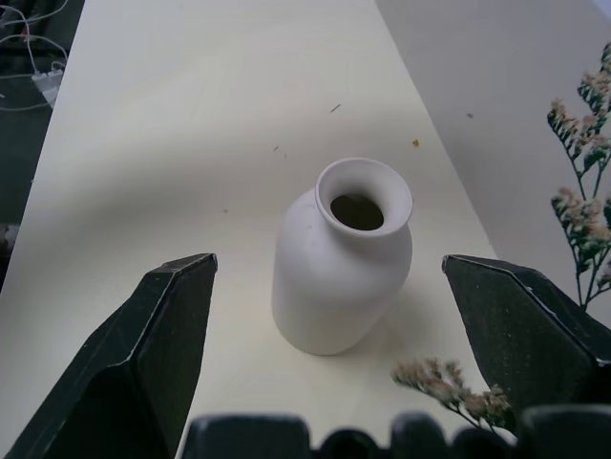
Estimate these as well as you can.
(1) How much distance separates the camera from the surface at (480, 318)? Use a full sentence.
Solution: In this image, the depth of the surface at (480, 318) is roughly 0.087 m.
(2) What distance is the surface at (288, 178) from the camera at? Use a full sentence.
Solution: From the lens, the surface at (288, 178) is about 0.368 m away.
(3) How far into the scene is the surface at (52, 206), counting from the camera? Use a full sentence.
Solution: The surface at (52, 206) lies at roughly 0.316 m from the camera.
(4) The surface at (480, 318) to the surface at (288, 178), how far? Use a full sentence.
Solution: The actual distance between the surface at (480, 318) and the surface at (288, 178) is close to 0.294 m.
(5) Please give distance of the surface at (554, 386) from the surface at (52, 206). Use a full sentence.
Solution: Measured point to point, the surface at (554, 386) and the surface at (52, 206) are 0.360 m apart.
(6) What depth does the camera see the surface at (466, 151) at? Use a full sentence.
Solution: The surface at (466, 151) lies at roughly 0.423 m from the camera.
